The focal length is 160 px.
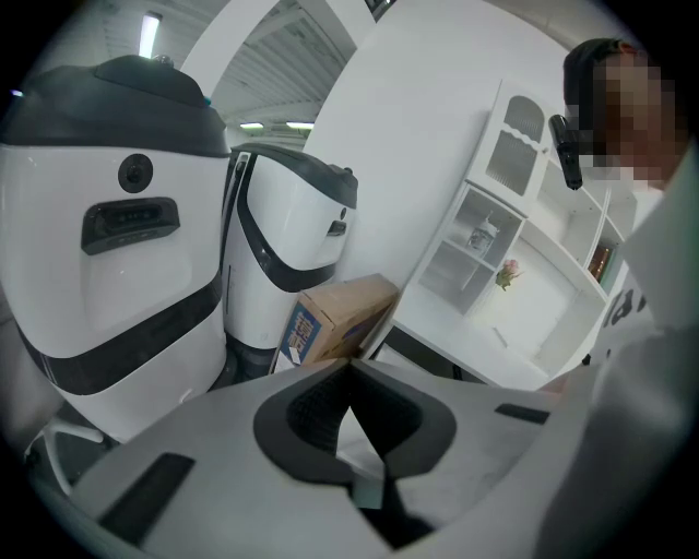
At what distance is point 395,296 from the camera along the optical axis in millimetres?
851

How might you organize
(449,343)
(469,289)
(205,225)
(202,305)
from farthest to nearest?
(469,289), (449,343), (202,305), (205,225)

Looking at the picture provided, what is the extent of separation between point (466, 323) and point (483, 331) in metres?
0.127

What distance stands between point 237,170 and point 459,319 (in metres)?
1.039

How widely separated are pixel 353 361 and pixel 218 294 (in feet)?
1.639

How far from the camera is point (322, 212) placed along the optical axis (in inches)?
21.82

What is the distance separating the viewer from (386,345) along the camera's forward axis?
0.489 meters

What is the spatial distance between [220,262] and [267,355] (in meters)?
0.473

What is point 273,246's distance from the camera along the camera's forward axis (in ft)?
1.720

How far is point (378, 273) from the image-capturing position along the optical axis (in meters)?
0.974

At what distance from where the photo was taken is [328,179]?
515 mm

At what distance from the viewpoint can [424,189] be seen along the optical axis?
78.5cm

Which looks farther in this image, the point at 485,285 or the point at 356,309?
the point at 485,285

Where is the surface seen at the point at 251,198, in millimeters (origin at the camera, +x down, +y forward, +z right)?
(-279, 483, -330)

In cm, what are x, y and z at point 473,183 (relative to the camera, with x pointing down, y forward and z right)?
(-38.2, 51.0, 49.6)

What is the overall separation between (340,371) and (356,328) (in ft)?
1.654

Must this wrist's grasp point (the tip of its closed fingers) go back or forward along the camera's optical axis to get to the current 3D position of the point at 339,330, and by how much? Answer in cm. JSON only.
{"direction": "forward", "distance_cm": 34.2}

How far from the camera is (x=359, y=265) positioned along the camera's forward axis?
1.042m

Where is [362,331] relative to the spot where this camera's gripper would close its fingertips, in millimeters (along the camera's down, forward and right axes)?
(172, 585, 50)

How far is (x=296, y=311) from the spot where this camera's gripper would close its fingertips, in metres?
0.401

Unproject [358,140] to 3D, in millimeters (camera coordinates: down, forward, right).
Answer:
(-906, 882, 66)

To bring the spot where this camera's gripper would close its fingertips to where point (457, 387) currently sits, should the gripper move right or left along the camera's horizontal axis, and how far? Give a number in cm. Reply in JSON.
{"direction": "right", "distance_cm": 4.6}

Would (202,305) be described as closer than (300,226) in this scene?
Yes

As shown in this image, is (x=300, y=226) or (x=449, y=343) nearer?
(x=449, y=343)

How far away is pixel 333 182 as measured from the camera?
537mm

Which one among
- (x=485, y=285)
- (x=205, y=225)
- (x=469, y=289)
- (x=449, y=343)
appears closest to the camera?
(x=205, y=225)

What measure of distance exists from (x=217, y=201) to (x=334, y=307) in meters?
0.408
